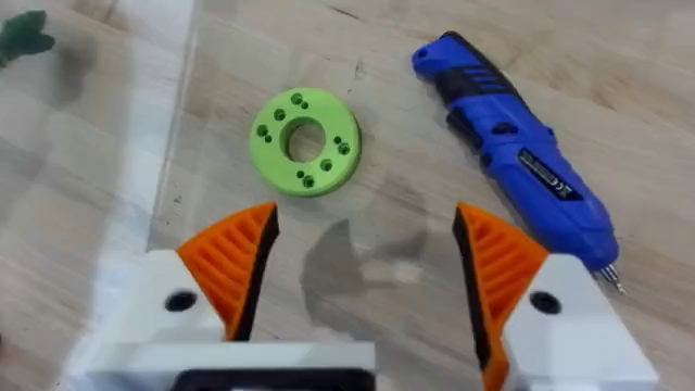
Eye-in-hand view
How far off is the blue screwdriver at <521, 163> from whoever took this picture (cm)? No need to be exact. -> 27 centimetres
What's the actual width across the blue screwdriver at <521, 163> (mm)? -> 50 millimetres
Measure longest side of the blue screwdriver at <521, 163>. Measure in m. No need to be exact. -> 0.23 metres
